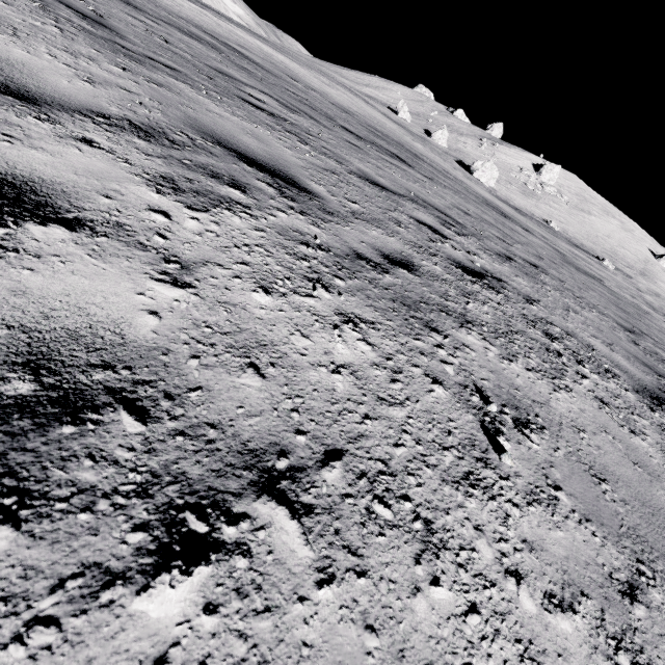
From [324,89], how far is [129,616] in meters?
22.7

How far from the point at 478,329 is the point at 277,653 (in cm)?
215

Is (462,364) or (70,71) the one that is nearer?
(462,364)

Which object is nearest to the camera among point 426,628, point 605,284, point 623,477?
point 426,628

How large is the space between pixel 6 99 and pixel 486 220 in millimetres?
9646

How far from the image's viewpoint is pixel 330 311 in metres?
1.61

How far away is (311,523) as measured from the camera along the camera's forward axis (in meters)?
0.86

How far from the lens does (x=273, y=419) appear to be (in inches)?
41.2

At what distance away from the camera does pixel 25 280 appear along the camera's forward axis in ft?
3.41

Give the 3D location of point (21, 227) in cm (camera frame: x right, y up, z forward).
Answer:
(-111, 38, 118)

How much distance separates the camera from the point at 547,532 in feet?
3.86

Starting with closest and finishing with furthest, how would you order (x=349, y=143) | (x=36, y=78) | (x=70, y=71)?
1. (x=36, y=78)
2. (x=70, y=71)
3. (x=349, y=143)

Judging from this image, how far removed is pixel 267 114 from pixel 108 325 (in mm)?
5010

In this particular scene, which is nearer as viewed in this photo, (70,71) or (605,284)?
(70,71)

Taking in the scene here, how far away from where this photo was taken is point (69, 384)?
867mm

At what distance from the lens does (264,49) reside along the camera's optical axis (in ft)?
62.0

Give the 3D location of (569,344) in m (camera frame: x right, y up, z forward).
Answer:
(2.35, -0.12, 3.29)

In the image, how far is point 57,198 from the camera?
4.50 ft

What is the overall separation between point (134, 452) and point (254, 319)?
66 centimetres

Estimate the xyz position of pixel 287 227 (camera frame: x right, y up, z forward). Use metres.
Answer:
(-0.28, 0.66, 2.09)

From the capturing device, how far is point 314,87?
15625 mm

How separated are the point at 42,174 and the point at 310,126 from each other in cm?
582

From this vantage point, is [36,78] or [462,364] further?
[36,78]
